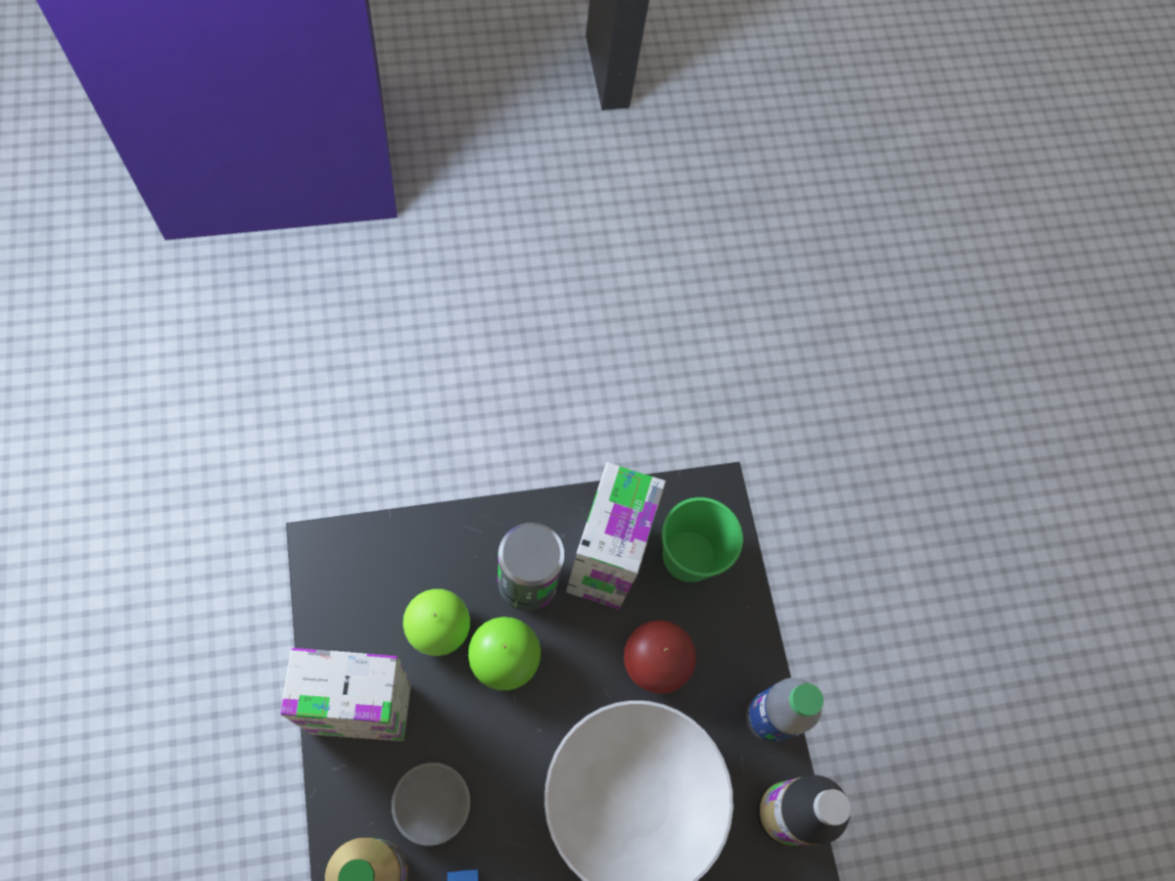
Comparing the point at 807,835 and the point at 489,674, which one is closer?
the point at 807,835

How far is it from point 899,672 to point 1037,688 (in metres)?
0.258

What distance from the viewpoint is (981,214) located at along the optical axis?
7.450ft

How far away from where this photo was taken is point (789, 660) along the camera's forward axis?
6.131 feet

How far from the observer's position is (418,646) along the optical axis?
3.513 feet

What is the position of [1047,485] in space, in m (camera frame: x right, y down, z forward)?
(0.909, 0.088, 2.042)

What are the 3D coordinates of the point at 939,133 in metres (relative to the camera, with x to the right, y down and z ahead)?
(0.799, -0.697, 2.345)

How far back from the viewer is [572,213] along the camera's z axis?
2182 mm

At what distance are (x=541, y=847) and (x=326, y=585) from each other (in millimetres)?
358

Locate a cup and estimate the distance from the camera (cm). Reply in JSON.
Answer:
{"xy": [700, 539], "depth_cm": 118.1}

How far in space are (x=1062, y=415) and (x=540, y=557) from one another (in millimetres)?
1482

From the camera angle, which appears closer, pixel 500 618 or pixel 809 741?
pixel 500 618

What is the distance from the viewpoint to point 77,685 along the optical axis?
1.749m

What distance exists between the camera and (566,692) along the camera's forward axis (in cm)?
110.9

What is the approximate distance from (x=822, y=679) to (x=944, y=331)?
78.8cm

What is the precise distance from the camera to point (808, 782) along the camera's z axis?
973 mm

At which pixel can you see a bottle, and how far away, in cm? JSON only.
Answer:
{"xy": [784, 710], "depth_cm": 100.3}

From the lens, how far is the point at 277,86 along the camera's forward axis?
1.729 m

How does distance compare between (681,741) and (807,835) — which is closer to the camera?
(807,835)
